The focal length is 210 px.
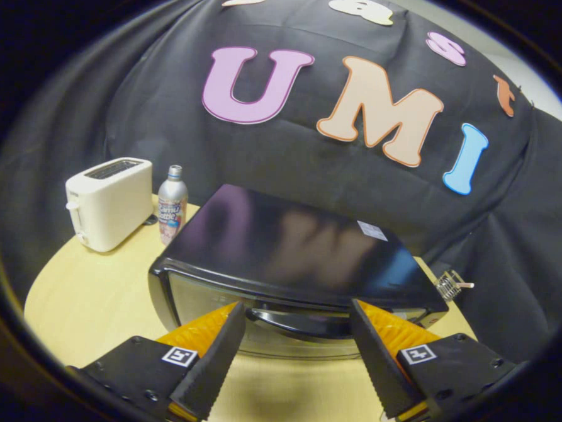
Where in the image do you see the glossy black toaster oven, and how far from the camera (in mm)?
(290, 251), 201 mm

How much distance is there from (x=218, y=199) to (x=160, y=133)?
19.91 inches

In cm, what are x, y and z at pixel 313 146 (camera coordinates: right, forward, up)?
(8.9, 55.4, 21.1)

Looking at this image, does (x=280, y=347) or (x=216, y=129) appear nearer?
(x=280, y=347)

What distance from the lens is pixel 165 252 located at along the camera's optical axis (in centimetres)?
14.9

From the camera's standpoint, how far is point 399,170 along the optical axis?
0.56 meters

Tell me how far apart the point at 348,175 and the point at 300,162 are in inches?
5.86

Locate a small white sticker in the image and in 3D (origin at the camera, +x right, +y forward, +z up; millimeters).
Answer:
(372,230), at (155, 324, -36)

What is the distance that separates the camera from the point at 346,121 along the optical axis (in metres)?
0.50

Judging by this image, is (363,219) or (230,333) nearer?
(230,333)

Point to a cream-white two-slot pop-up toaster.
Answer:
(109, 201)

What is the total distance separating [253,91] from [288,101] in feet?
0.35

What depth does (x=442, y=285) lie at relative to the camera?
465mm

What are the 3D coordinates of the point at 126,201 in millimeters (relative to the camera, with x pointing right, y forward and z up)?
(-328, 347, 31)

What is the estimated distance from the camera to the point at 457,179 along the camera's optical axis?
1.789 feet

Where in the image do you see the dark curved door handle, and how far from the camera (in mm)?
[299,322], 135 mm

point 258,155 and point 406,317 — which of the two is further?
point 258,155

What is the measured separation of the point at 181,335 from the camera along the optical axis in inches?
3.29

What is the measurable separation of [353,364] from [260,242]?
0.29 meters

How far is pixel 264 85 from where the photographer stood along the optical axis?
0.48 m

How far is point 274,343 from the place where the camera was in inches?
7.12

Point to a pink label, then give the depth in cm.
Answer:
(171, 205), 35.6 cm
